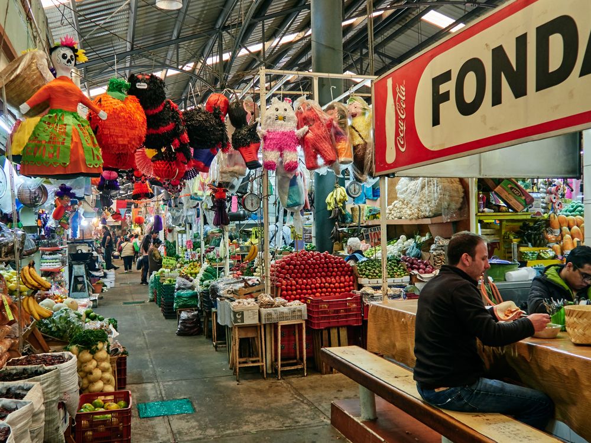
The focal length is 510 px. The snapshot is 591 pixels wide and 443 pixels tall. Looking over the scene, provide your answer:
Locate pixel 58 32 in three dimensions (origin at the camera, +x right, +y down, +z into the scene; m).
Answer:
(-4.24, -3.39, 9.11)

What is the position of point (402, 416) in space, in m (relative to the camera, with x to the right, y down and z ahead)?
(0.88, 1.61, 4.20)

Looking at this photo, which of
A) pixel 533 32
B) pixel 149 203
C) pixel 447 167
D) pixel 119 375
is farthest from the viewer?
pixel 149 203

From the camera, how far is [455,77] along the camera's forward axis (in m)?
3.15

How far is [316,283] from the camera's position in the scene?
6.98 meters

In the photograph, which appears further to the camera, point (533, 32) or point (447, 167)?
point (447, 167)

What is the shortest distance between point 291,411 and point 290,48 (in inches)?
492

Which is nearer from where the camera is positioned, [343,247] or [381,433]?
[381,433]

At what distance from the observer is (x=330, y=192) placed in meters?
9.60

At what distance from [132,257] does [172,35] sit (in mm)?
13191

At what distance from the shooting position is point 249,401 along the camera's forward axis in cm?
566

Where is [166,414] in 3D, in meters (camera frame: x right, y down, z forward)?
(-1.34, 2.01, 5.30)

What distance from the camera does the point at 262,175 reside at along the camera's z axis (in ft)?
22.9

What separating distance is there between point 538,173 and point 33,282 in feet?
15.8

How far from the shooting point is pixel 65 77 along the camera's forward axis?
407cm

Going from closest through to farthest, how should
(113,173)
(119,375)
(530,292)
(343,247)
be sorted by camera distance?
1. (530,292)
2. (119,375)
3. (113,173)
4. (343,247)

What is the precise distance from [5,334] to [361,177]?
4.56 m

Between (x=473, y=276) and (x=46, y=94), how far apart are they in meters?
3.36

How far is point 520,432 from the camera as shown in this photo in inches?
104

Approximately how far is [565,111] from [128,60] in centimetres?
1228

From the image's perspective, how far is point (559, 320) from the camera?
3162 mm

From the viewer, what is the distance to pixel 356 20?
1463 centimetres

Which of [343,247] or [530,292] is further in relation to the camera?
[343,247]
